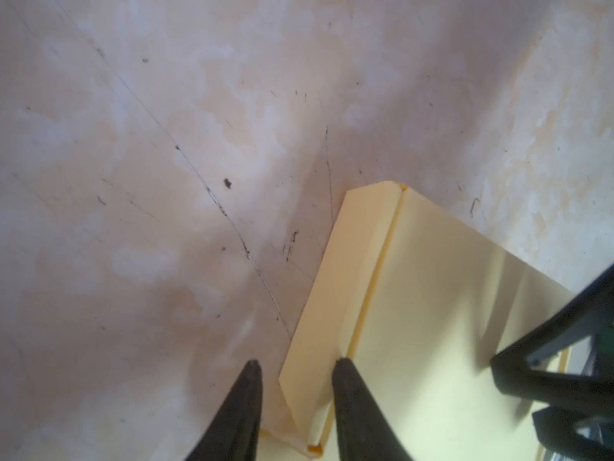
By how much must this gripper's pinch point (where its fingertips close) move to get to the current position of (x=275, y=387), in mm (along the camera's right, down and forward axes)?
(-12, 25, 40)

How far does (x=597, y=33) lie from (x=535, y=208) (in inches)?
6.22

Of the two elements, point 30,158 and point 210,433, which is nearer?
point 210,433

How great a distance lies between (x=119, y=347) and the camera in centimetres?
10.8

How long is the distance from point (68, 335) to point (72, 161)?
0.07 meters

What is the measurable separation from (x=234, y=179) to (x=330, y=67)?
76 mm

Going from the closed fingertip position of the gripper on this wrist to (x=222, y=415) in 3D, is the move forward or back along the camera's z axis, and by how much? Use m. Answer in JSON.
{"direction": "back", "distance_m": 0.027}

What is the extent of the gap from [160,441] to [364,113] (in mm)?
182

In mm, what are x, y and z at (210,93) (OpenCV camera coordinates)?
(-44, -58, 116)

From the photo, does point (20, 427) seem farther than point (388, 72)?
No

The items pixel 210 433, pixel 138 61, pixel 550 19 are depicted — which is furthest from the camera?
pixel 550 19

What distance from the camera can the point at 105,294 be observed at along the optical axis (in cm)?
10.5

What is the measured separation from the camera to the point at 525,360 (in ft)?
0.39

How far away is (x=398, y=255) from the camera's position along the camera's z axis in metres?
0.11

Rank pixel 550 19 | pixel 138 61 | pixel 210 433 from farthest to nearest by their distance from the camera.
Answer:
pixel 550 19 > pixel 138 61 > pixel 210 433

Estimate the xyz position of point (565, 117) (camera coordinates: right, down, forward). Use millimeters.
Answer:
(208, -85, 215)

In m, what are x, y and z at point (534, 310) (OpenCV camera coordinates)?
(0.118, 0.039, 0.140)

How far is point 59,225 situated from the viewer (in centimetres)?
9.8

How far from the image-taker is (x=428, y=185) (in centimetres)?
16.6

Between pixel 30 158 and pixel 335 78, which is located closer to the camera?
pixel 30 158

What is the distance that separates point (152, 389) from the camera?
0.11m

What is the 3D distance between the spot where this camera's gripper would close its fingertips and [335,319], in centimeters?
2.5

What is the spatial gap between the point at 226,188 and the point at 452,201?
0.469ft

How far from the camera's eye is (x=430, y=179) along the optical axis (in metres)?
0.17

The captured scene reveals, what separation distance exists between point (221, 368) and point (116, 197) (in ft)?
0.28

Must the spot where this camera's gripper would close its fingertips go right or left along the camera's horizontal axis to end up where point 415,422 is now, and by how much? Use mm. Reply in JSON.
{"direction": "right", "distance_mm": 50}

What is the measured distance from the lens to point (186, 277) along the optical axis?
11.6 centimetres
